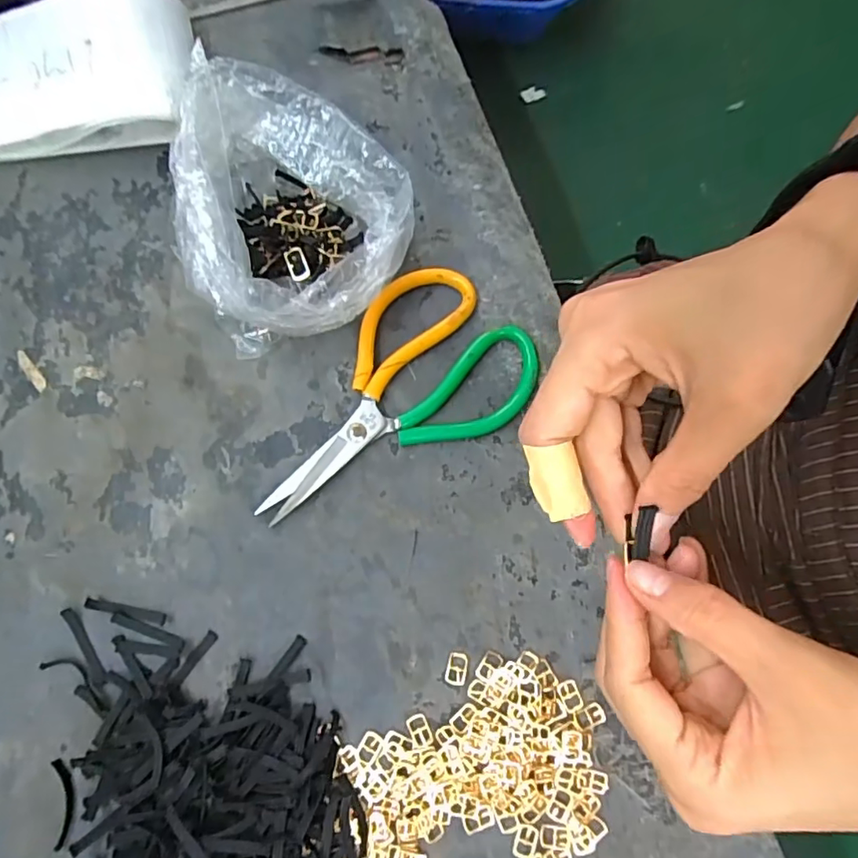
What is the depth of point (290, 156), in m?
0.281
